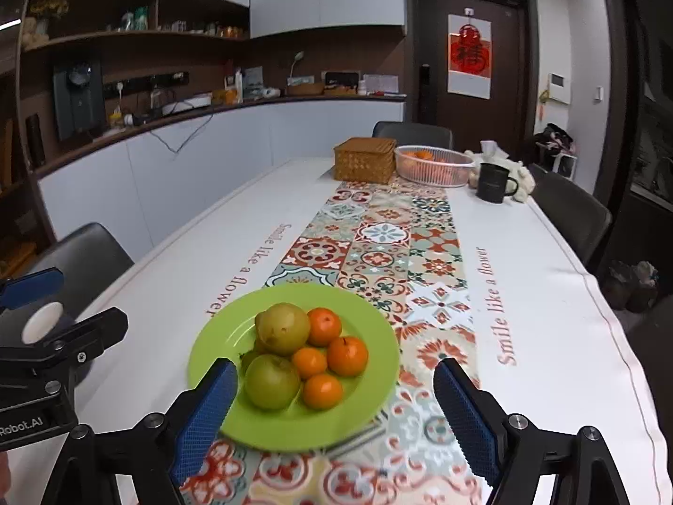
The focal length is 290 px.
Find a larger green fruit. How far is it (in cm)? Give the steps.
Position in the image: (272, 379)
Opposite edges: (246, 373), (297, 392)
Span in pixels = √((297 - 246)² + (392 - 373)²) = 54 px
True span ≈ 4.7 cm
Distance from the camera = focal length · true span / span in pixels = 290 · 4.7 / 54 = 25.2 cm
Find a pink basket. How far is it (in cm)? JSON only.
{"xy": [450, 168], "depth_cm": 72.6}
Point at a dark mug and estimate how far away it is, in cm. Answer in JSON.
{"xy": [492, 181], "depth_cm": 66.6}
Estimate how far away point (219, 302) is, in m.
0.38
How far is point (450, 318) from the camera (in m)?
0.35
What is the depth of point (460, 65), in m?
1.58
